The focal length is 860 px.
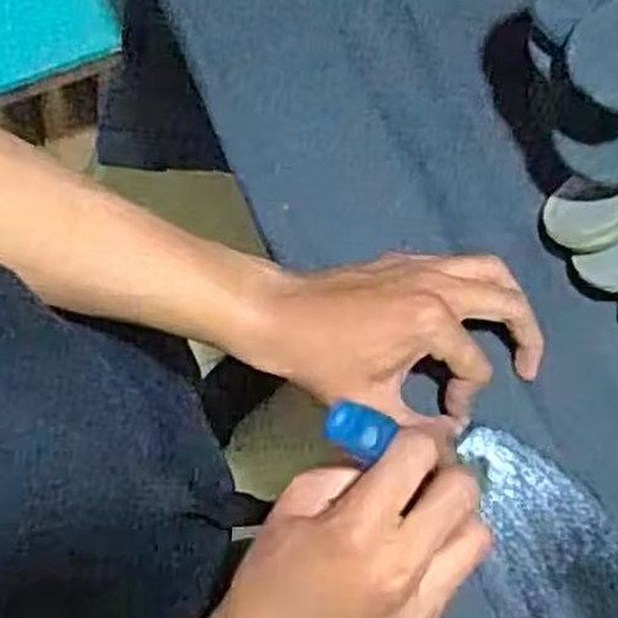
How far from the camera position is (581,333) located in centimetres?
49.7

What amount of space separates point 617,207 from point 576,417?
0.398 ft

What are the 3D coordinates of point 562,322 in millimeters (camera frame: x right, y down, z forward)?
(151, 7, 502)

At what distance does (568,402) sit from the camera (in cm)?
49.1

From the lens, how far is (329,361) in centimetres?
44.1

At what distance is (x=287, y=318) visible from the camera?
17.54 inches

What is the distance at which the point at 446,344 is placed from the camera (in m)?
0.430

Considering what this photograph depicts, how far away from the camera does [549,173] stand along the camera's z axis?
1.645ft

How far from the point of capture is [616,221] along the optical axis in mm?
460

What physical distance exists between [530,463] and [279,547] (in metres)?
0.168

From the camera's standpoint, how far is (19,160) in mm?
397

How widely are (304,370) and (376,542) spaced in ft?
0.373

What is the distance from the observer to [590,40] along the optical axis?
0.401 meters

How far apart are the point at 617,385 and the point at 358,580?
8.49 inches

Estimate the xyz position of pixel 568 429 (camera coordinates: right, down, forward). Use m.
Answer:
(0.149, 0.068, 0.487)

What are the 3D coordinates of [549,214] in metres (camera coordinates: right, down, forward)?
(0.139, -0.055, 0.485)

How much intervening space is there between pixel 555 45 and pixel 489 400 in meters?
0.197

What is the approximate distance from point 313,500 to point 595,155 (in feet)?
0.750

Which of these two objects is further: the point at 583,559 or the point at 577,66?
the point at 583,559
